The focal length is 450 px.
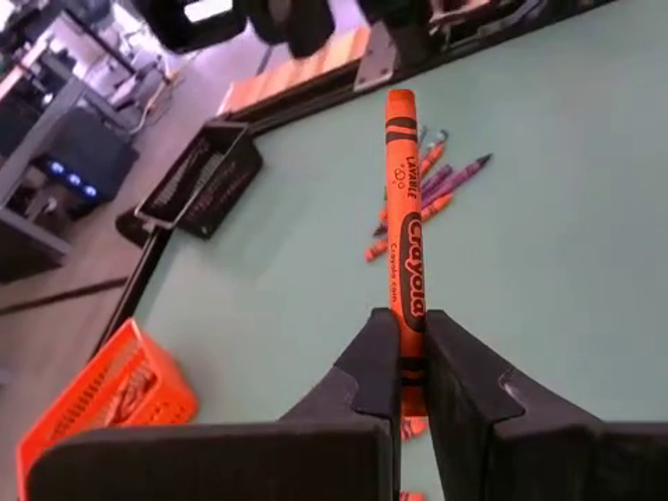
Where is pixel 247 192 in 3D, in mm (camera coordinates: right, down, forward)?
(-114, -77, 612)

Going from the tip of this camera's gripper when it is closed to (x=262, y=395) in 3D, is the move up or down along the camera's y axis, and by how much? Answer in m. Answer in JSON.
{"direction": "down", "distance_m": 0.103}

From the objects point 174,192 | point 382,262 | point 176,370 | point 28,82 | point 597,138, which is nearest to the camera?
point 597,138

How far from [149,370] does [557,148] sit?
1.415 feet

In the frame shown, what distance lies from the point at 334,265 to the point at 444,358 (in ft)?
1.150

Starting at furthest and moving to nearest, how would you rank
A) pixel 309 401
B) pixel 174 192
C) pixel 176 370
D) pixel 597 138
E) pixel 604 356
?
1. pixel 174 192
2. pixel 176 370
3. pixel 597 138
4. pixel 604 356
5. pixel 309 401

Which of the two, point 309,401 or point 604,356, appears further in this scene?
point 604,356

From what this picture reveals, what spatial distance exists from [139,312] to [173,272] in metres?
0.065

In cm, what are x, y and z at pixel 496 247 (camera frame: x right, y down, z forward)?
(12.2, -0.3, 32.9)

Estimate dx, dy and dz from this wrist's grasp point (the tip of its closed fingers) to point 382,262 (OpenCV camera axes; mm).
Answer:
(24, -10, 286)

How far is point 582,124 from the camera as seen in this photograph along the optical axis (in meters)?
0.342

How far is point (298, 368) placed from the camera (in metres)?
0.382

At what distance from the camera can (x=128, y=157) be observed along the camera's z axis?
2940mm

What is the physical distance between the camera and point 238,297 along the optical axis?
0.488 m

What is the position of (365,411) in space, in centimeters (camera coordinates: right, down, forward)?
(0.4, 2.2, 6.0)

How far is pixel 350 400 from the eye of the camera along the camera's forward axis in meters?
0.064

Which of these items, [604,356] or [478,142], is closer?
[604,356]

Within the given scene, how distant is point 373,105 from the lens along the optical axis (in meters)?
0.557

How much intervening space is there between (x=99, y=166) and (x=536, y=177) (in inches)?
113.80

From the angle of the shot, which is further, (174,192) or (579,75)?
(174,192)

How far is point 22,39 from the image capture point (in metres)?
2.815

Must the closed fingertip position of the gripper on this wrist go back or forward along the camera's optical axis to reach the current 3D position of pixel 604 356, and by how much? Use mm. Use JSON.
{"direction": "forward", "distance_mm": 138}

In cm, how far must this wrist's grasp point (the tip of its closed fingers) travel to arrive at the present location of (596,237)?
23.8

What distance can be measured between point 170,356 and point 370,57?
0.437m

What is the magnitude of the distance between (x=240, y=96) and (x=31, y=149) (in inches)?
90.98

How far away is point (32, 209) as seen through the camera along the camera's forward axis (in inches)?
107.82

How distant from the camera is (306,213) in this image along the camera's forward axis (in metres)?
0.503
